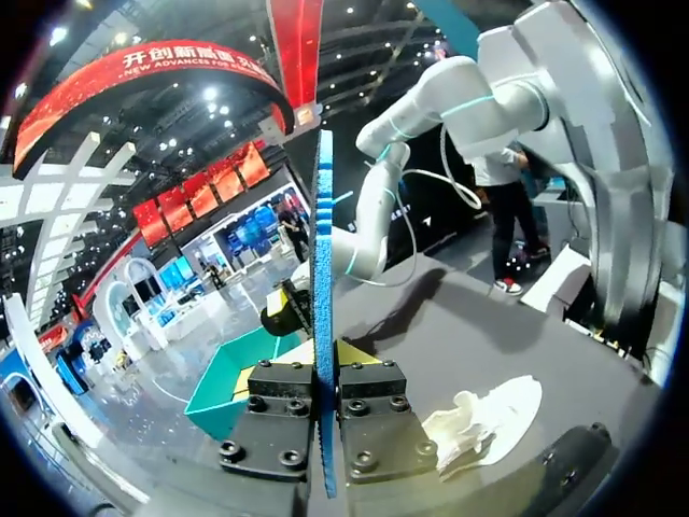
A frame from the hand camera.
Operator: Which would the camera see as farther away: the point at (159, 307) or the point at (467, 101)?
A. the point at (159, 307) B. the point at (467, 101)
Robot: A
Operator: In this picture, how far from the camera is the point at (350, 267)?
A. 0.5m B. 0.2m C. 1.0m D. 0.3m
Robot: A
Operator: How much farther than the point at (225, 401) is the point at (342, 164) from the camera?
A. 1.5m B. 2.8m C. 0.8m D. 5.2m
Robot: A
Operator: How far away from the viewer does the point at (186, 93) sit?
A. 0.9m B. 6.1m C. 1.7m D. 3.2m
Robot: D
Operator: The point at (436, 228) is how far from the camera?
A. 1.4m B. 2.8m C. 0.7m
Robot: B
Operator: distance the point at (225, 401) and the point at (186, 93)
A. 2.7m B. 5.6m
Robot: B
